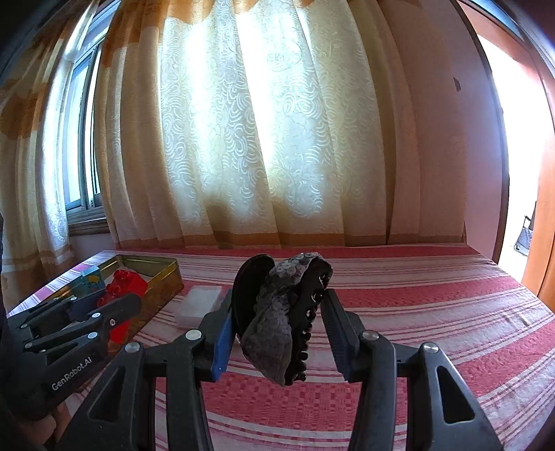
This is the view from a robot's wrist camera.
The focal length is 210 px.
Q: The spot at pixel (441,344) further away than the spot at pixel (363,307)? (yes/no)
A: No
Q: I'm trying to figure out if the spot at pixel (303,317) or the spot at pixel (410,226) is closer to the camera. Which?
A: The spot at pixel (303,317)
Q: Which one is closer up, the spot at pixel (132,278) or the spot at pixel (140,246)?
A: The spot at pixel (132,278)
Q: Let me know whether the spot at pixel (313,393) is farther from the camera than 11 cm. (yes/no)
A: Yes
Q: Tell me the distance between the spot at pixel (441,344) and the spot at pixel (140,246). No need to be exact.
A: 73 cm
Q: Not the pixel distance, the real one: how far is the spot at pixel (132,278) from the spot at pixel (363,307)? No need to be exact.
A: 27 cm
